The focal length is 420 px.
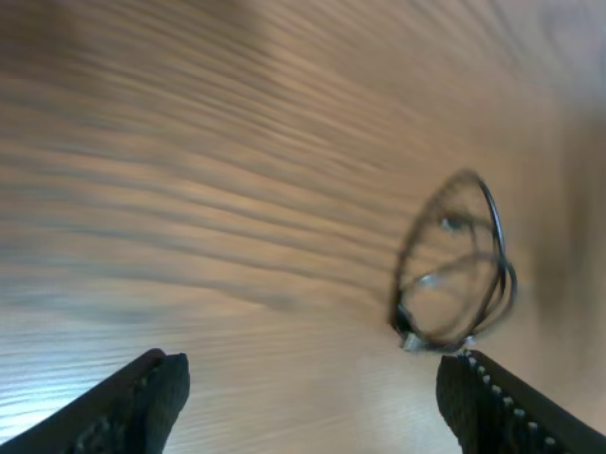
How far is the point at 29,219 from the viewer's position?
0.157m

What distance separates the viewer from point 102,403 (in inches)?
2.69

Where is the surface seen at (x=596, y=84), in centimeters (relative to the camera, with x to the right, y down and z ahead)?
(32.3, -15.6, 44.2)

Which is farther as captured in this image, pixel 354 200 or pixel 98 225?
pixel 354 200

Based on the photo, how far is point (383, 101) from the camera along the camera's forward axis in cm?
25.4

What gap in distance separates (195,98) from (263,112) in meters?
0.035

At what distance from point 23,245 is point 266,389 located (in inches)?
5.73

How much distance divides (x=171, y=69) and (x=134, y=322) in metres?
0.111

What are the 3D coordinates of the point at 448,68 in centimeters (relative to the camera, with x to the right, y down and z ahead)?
(10.2, -11.1, 28.5)

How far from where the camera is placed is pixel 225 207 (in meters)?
0.203

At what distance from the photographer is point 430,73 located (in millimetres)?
275

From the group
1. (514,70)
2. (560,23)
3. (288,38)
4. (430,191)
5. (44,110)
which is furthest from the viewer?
(560,23)

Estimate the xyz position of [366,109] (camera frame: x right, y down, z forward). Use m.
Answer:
(0.038, -0.071, 0.247)

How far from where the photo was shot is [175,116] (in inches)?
7.14

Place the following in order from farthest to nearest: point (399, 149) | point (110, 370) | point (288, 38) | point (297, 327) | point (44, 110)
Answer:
1. point (399, 149)
2. point (297, 327)
3. point (288, 38)
4. point (110, 370)
5. point (44, 110)

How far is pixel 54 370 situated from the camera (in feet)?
0.559

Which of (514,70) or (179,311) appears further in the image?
(514,70)

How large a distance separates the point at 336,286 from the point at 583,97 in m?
0.369

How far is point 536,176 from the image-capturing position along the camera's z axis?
39.3 centimetres

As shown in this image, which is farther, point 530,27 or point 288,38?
point 530,27

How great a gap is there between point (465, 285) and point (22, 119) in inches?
12.71

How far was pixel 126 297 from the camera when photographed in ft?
0.599

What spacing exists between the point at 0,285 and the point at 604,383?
83.0cm
